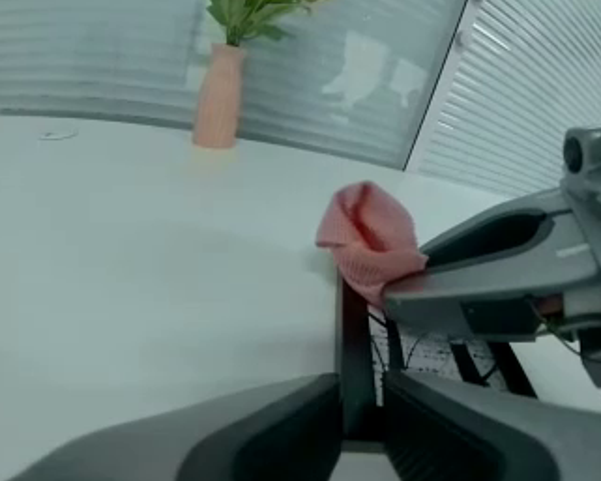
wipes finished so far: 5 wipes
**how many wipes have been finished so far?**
5 wipes

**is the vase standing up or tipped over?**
standing upright

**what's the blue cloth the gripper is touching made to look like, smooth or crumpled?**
the cloth is actually pink, and it looks crumpled.

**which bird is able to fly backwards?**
hummingbirds can fly backwards.

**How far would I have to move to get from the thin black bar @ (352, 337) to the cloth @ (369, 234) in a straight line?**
The 3D distance between the thin black bar @ (352, 337) and the cloth @ (369, 234) comes to 5.3 cm.

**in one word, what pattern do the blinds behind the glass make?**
stripes

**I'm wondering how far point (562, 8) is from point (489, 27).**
The distance of point (489, 27) from point (562, 8) is about 24.4 cm.

